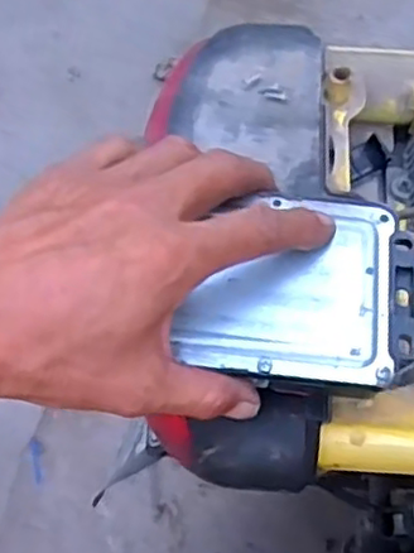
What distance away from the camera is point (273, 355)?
1.095ft

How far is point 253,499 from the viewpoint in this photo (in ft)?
2.992

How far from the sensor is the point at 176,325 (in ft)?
1.116

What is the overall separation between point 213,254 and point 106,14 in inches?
40.20

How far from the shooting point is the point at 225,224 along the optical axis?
12.21 inches

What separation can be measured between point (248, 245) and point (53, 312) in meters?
0.083

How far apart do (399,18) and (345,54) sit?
2.660 ft

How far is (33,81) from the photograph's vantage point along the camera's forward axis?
3.804 ft

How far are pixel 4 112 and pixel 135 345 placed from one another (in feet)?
3.039

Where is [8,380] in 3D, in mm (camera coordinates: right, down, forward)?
(-74, 39, 283)

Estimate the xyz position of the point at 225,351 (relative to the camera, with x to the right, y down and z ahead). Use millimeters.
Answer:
(8, 33, 336)

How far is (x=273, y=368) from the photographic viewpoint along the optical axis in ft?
1.086

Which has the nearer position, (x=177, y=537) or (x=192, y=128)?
(x=192, y=128)

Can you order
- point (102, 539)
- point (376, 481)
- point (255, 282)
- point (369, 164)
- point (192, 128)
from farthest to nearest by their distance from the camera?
point (102, 539) > point (376, 481) > point (369, 164) > point (192, 128) > point (255, 282)

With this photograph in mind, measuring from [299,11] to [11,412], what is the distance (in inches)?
29.85

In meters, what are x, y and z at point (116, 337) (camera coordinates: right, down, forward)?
(-0.035, 0.024, 0.291)

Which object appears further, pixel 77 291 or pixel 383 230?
pixel 383 230

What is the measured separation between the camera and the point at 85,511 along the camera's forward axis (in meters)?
0.907

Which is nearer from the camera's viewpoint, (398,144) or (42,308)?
(42,308)

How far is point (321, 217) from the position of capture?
0.350 meters

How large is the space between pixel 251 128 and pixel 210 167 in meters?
0.106

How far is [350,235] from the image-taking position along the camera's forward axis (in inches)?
14.12

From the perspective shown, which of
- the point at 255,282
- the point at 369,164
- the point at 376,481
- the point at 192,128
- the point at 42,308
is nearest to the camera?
the point at 42,308
